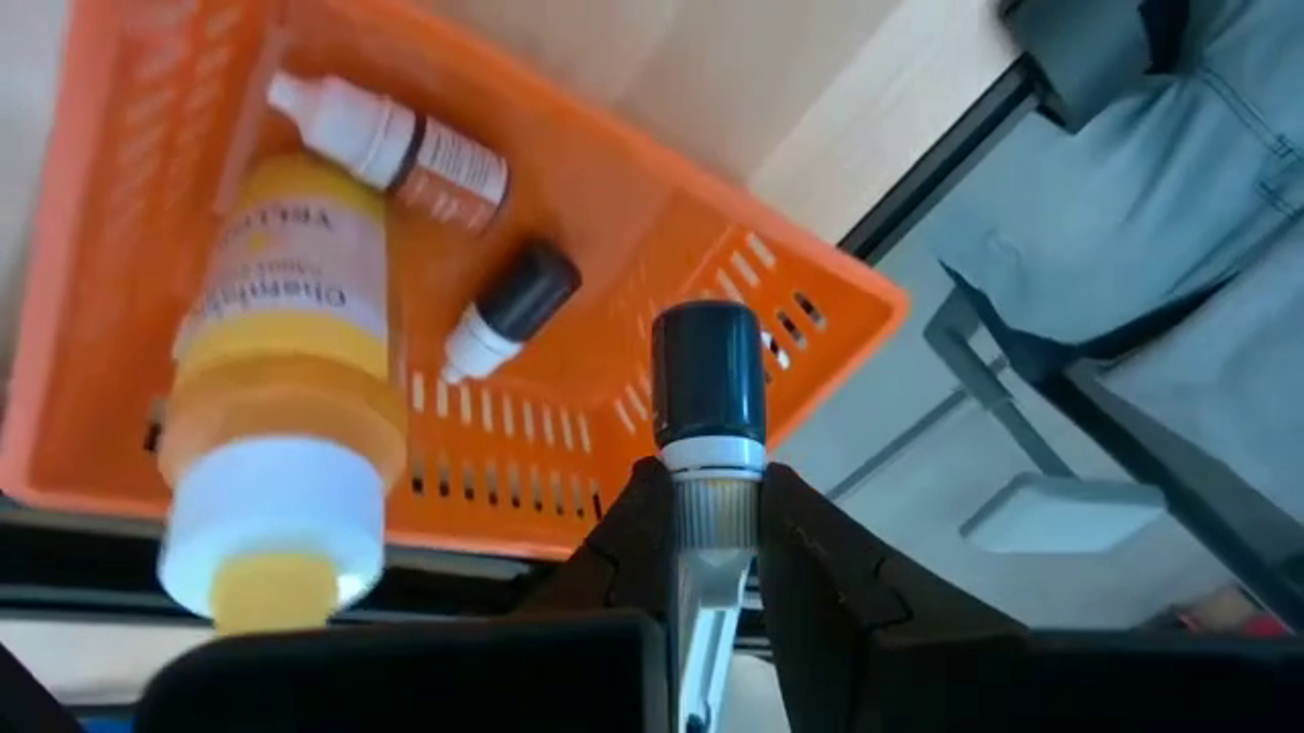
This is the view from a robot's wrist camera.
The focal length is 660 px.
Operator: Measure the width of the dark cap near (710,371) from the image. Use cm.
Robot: The dark cap near (710,371): about 1.8 centimetres.
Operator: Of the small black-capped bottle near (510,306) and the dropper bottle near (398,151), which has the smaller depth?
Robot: That would be the dropper bottle.
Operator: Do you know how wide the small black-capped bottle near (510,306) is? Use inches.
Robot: 0.7 inches or so.
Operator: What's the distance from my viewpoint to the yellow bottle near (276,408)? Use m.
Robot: Maybe 0.099 metres.
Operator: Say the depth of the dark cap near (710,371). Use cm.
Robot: The depth is 10.4 centimetres.
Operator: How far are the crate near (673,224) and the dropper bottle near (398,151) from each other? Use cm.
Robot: ~7.6 centimetres
